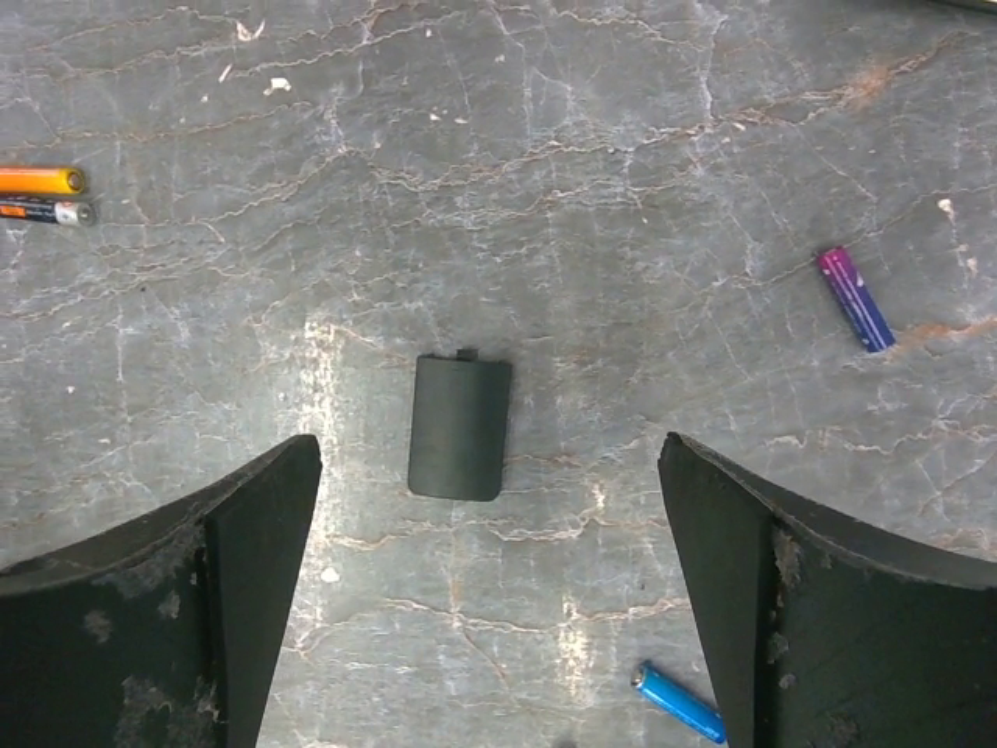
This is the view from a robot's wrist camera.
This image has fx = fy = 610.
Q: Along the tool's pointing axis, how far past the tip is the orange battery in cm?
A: about 14 centimeters
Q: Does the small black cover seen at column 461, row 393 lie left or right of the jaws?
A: left
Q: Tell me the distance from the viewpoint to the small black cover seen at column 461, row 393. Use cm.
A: about 24 centimeters
